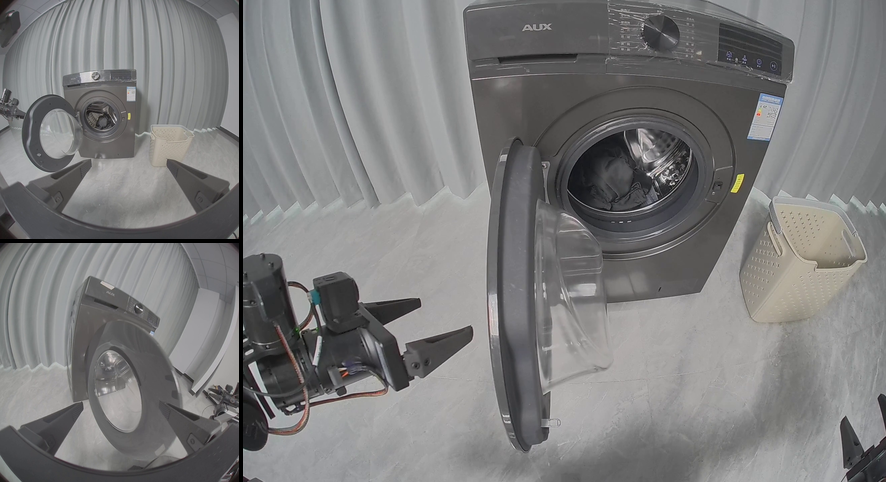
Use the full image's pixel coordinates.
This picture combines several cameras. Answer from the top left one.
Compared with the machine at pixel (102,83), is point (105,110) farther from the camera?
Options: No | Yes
Yes

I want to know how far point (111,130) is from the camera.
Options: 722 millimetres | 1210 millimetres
722 millimetres

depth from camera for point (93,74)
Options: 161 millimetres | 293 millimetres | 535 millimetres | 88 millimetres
535 millimetres

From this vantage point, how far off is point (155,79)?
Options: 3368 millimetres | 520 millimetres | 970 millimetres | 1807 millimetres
970 millimetres

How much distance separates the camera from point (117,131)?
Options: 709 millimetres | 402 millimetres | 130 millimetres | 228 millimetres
709 millimetres

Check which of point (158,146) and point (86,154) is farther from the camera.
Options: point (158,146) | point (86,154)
point (86,154)

